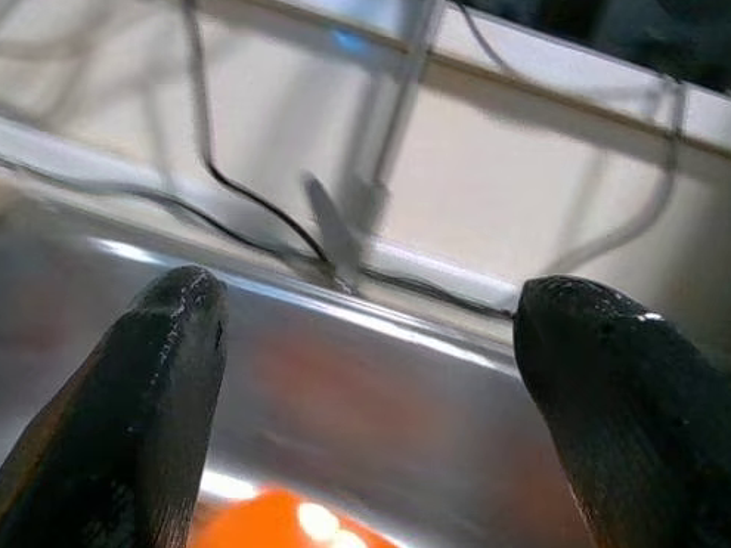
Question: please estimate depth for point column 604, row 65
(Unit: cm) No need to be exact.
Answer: The depth is 47 cm.

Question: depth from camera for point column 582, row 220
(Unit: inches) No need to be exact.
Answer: The depth is 21 in.

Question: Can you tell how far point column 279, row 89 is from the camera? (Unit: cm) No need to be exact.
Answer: It's about 50 cm away.

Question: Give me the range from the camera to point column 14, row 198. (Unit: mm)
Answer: Somewhere near 389 mm.

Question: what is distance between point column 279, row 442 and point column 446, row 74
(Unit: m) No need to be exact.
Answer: I'd say 0.33 m.

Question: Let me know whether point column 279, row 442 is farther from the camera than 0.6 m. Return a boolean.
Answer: false

